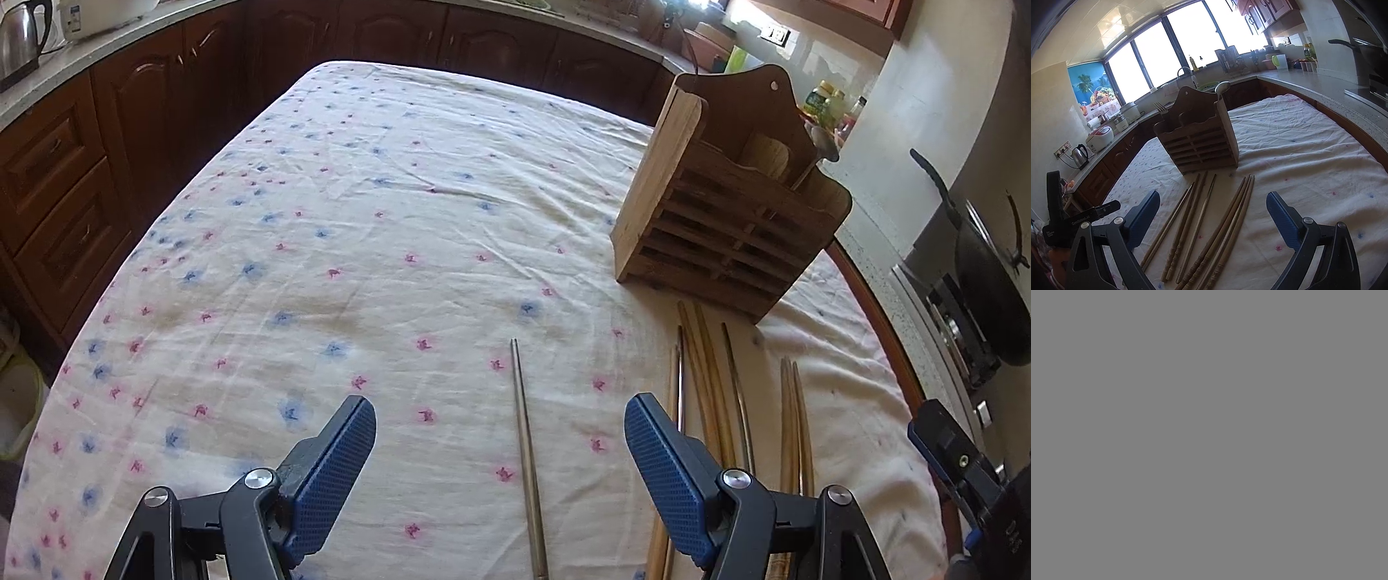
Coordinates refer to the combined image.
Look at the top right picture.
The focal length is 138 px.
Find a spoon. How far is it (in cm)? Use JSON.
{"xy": [1222, 86], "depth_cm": 26.0}
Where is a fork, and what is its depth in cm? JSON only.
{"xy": [1161, 109], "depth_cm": 30.3}
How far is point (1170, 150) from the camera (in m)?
0.30
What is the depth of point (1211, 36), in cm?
144.9
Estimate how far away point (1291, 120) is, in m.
0.35
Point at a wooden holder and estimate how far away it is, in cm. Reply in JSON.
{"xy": [1201, 143], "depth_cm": 26.9}
